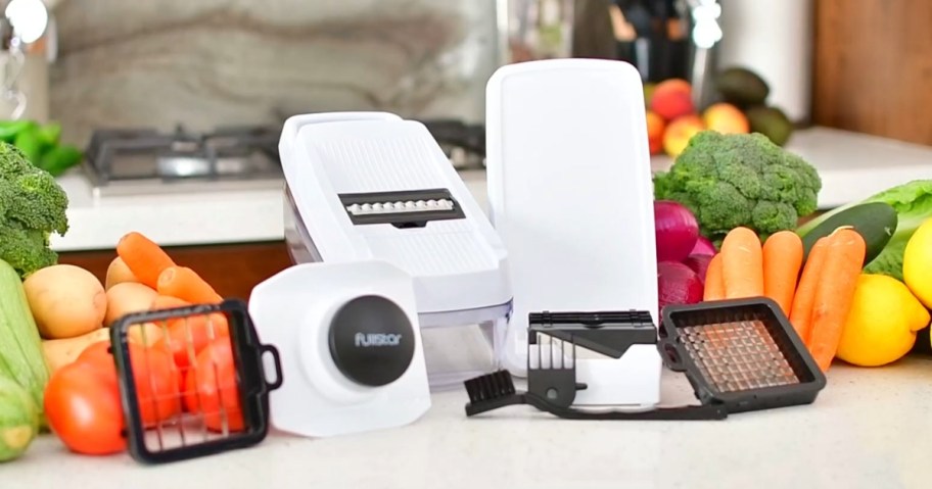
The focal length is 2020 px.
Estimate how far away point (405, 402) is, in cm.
143.0
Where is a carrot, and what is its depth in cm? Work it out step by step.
Location: (835, 293)
Opposite edges: (819, 367), (850, 228)
Apparent size = sqrt((850 - 819)**2 + (367 - 228)**2) = 142 px
True size ~ 11.1 cm
Depth = focal length * true size / apparent size = 2020 * 11.1 / 142 = 157.9 cm
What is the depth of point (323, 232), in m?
1.496
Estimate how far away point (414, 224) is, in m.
1.518
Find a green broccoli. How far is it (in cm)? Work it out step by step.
Location: (740, 184)
Opposite edges: (654, 176), (818, 194)
Apparent size = sqrt((818 - 654)**2 + (194 - 176)**2) = 165 px
True size ~ 15.0 cm
Depth = focal length * true size / apparent size = 2020 * 15.0 / 165 = 183.6 cm
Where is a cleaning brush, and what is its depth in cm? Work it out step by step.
Location: (508, 396)
Opposite edges: (467, 392), (723, 419)
Apparent size = sqrt((723 - 467)**2 + (419 - 392)**2) = 257 px
True size ~ 18.3 cm
Depth = focal length * true size / apparent size = 2020 * 18.3 / 257 = 143.8 cm
